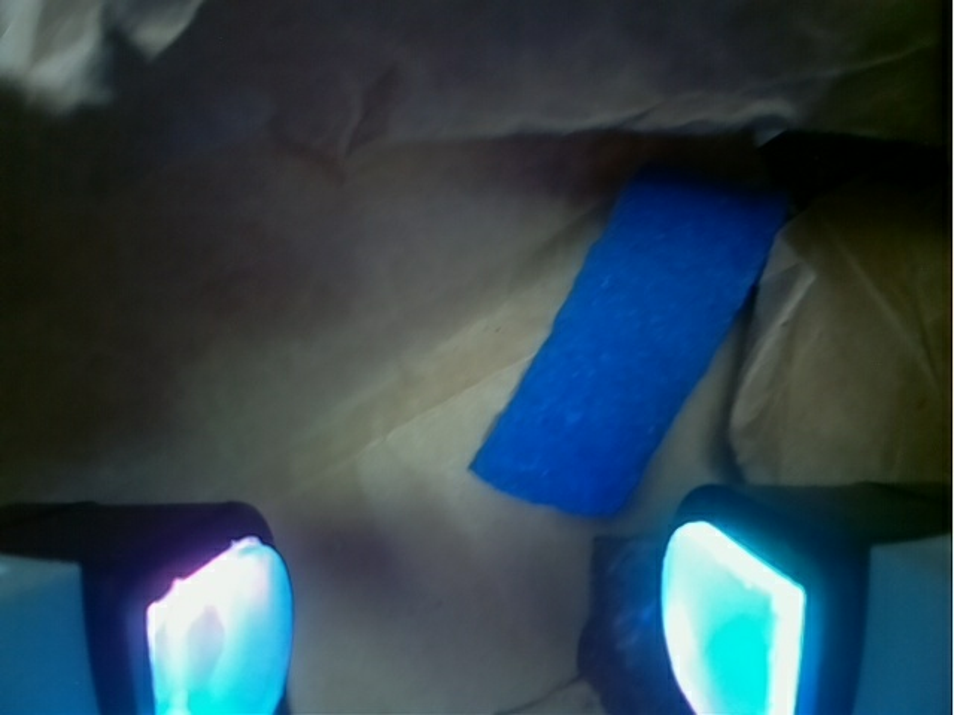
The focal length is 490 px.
Any idea how wide the blue sponge seen at (664, 283) is? Give it in centimetres. Number only.
Answer: 2.6
